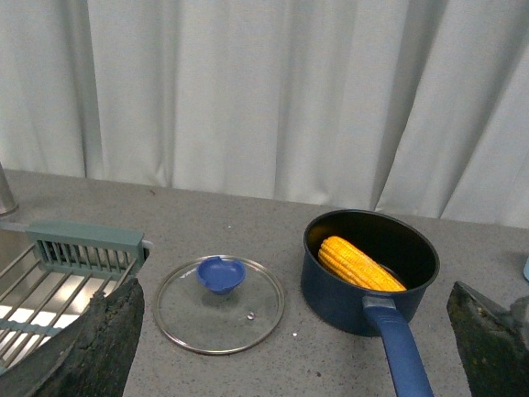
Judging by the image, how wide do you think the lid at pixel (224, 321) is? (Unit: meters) 0.167
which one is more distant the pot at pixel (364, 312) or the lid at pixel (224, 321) lid
